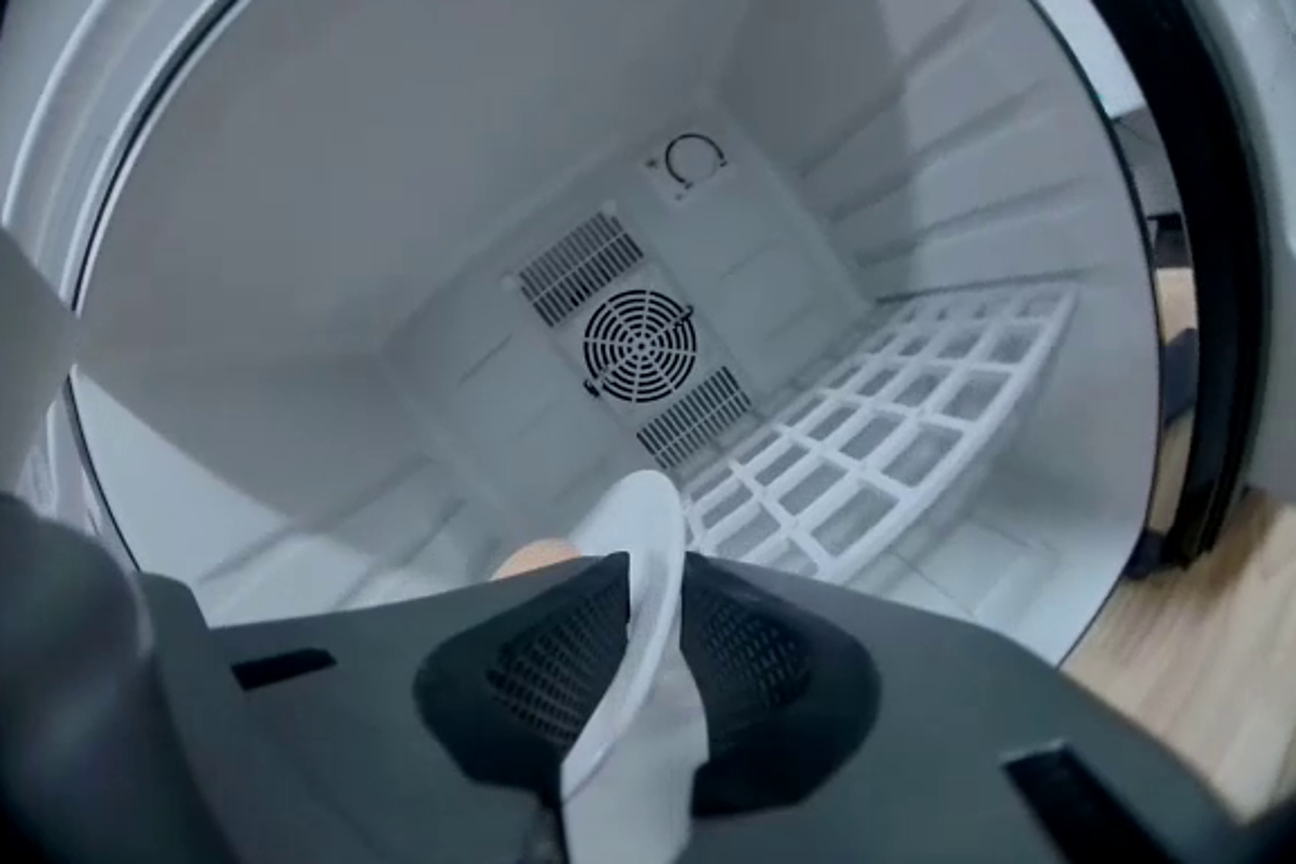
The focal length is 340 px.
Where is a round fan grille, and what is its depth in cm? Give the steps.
Position in the image: (628, 349)
Endpoints: (640, 289), (640, 403)
Apparent span = 403 - 289 = 114 px
Real span: about 8.5 cm
Depth = focal length * real span / apparent span = 340 * 8.5 / 114 = 25.4 cm
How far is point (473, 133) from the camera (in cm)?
13.1
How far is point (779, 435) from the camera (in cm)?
18.9
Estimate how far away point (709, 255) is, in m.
0.245
